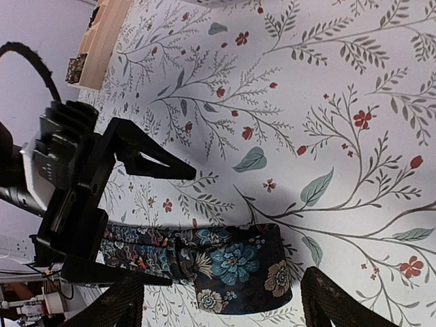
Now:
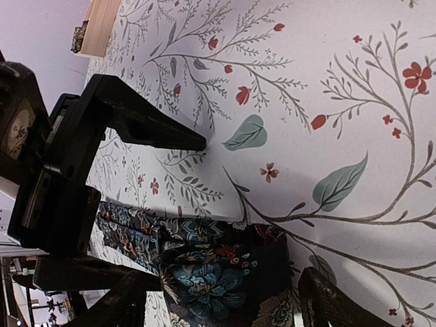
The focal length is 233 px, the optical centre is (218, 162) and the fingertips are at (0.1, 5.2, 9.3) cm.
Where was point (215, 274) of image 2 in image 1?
[240, 249]
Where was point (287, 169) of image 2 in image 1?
[282, 182]
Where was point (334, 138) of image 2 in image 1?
[312, 160]
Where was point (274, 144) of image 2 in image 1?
[272, 166]
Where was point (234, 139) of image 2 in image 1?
[242, 164]
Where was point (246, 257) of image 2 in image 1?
[258, 237]
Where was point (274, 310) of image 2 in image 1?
[277, 273]
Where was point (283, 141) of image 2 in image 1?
[278, 164]
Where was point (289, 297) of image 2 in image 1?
[286, 266]
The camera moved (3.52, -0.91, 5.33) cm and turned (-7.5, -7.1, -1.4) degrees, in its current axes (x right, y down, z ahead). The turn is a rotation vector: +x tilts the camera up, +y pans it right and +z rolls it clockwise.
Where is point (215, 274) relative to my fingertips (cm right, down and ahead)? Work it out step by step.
Match in image 1: (240, 249)
Lens distortion: significant, but it mostly cancels in the depth
Without the rotation = (240, 249) rotated by (7.5, 7.1, 1.4) degrees = (266, 218)
Shift in y = 218 - 274 = -56 px
Pixels from centre = 218 - 162 = 56 px
Depth = (focal length × move down - pixels from centre × move ahead) / shift = (233 × (-0.91) - 56 × 5.33) / (-56) = (-212.03 - 298.48) / (-56) = -510.51 / (-56) = 9.1 cm
Right of the camera ≈ -0.2 cm
Down from the camera ≈ 4.8 cm
From the fingertips = (right, down, depth) - fingertips = (-0.2, 4.8, 9.1) - (0.1, 5.2, 9.3) = (-0.3, -0.4, -0.2) cm
Is that point where the fingertips would close? yes
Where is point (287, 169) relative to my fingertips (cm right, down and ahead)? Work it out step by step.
Match in image 1: (282, 182)
Lens distortion: small
Without the rotation = (282, 182) rotated by (7.5, 7.1, 1.4) degrees = (314, 154)
Shift in x = 314 - 287 = 27 px
Pixels from centre = 314 - 218 = 96 px
Depth = (focal length × move right - pixels from centre × move ahead) / shift = (233 × 3.52 - 96 × 5.33) / 27 = (820.16 - 511.68) / 27 = 308.48 / 27 = 11.4 cm
Right of the camera = (x - centre x) × depth / focal length = (287 - 218) × 11.4 / 233 = 3.4 cm
Down from the camera = (y - centre y) × depth / focal length = (169 - 162) × 11.4 / 233 = 0.3 cm
From the fingertips = (right, down, depth) - fingertips = (3.4, 0.3, 11.4) - (0.1, 5.2, 9.3) = (3.3, -4.9, 2.1) cm
Is that point where the fingertips would close? no
